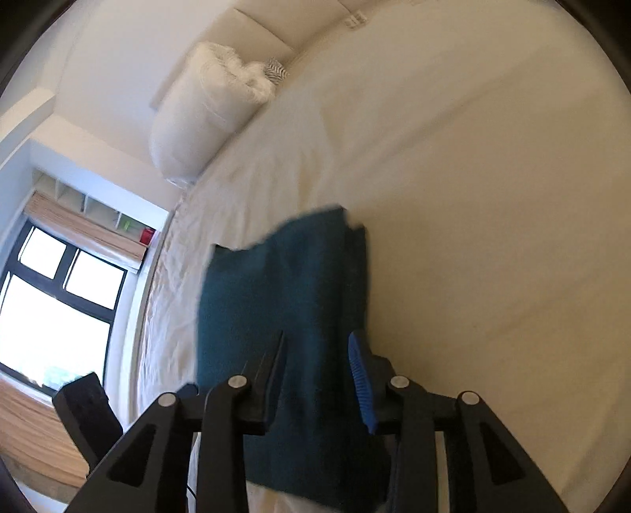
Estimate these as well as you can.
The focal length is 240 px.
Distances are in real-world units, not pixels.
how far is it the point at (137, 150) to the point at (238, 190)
Approximately 197.3 centimetres.
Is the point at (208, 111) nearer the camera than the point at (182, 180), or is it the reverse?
The point at (208, 111).
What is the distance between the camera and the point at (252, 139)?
Approximately 68.2 centimetres.
